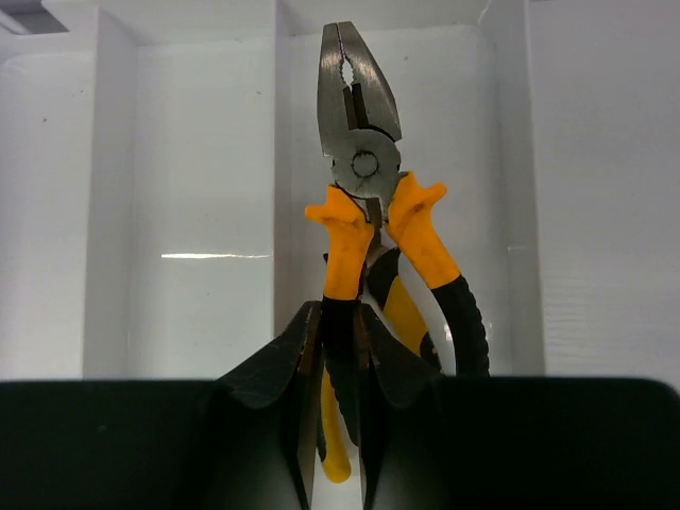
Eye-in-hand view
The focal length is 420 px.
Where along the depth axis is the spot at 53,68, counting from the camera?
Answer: approximately 8.3 inches
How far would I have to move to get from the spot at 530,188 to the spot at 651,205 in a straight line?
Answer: approximately 2.1 inches
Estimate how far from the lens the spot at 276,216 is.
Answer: approximately 7.4 inches
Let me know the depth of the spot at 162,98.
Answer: approximately 8.1 inches
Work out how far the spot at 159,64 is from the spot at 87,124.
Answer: approximately 1.9 inches
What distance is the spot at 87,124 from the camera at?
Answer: approximately 8.2 inches
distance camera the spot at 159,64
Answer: approximately 8.1 inches
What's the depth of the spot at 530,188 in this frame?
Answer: approximately 7.5 inches
